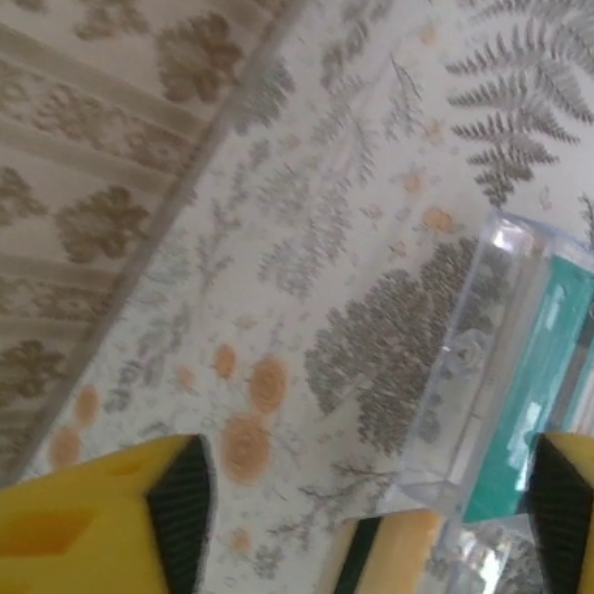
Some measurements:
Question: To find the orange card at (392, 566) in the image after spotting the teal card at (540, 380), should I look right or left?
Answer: left

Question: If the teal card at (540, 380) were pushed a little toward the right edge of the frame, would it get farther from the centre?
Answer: yes

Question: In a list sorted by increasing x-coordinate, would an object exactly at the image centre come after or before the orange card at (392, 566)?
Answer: before

